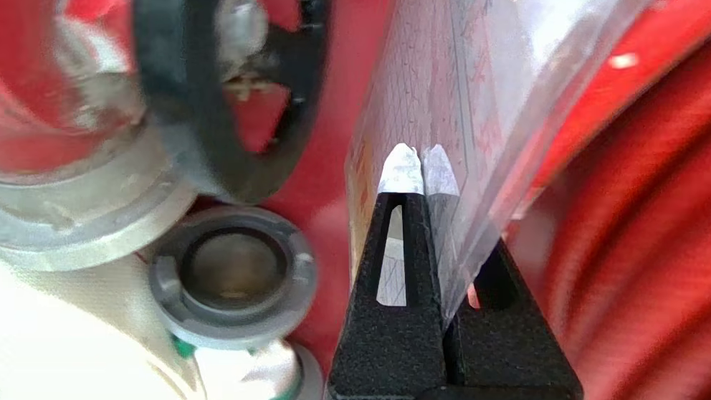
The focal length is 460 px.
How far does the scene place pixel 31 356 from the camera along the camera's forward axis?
0.321 metres

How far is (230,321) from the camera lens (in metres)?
0.296

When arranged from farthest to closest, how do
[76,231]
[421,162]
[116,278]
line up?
1. [116,278]
2. [76,231]
3. [421,162]

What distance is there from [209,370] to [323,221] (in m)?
0.133

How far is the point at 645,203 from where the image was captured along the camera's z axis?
157 millimetres

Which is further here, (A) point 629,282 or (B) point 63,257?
(B) point 63,257

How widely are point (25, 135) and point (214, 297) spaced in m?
0.160

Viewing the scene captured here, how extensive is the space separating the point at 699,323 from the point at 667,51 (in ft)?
0.270

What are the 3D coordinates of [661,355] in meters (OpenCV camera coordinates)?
(0.100, 0.050, 0.147)

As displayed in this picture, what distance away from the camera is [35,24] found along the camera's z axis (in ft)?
0.471

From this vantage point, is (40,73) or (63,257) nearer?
(40,73)

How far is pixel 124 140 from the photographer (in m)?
0.209

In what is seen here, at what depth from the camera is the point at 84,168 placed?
204 millimetres

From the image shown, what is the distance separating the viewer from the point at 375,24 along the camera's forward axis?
0.229 meters

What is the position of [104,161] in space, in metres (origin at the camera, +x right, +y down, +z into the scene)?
(-0.107, -0.017, 0.207)

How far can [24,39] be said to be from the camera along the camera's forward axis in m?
0.143

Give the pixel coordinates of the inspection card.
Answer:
(455,86)

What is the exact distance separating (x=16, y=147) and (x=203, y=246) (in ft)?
0.492
